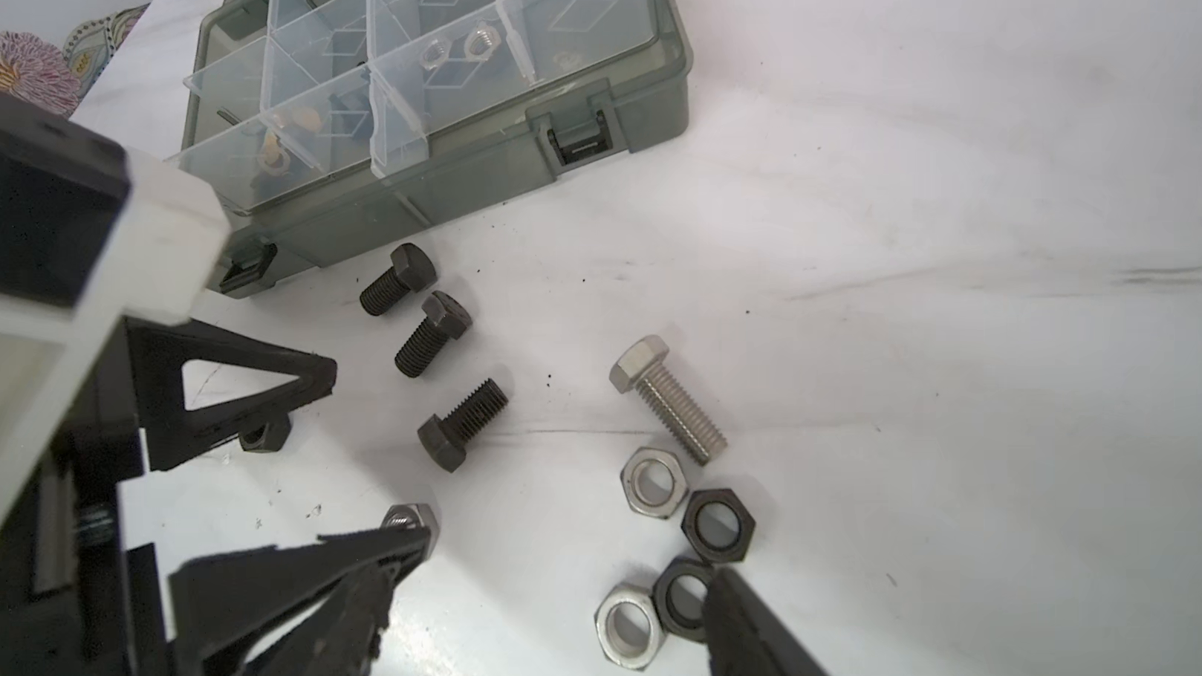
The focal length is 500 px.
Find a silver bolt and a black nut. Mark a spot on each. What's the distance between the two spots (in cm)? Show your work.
Silver bolt: pixel (642, 374), depth ≈ 20.0 cm
Black nut: pixel (721, 544), depth ≈ 18.8 cm
Difference across the image ≈ 6.5 cm
Depth difference = 20.0 − 18.8 = 1.2 cm
Distance = √(difference across the image² + depth difference²) = √(6.5² + 1.2²) = 6.6 cm
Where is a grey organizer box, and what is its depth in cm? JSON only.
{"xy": [444, 45], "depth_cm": 25.1}
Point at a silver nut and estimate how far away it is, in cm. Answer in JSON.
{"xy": [647, 504], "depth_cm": 19.4}
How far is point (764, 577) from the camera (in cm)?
18.2
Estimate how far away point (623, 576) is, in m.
0.199
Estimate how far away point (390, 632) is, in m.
0.223
